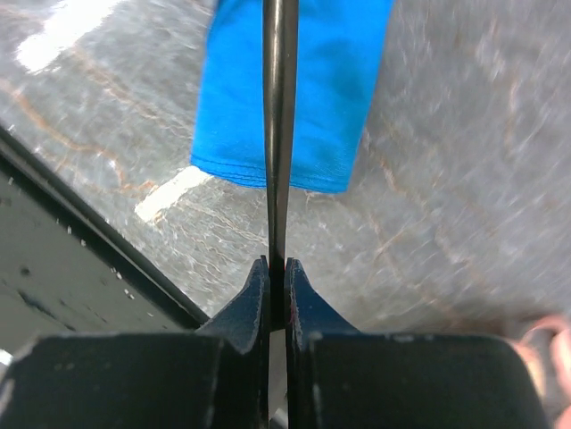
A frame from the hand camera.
camera depth of the spot at (483, 105) (cm) = 21.0
depth reading for the spot at (434, 179) (cm) = 23.1
spatial distance the spot at (343, 275) to the thin black utensil located at (280, 107) (cm) = 18.2
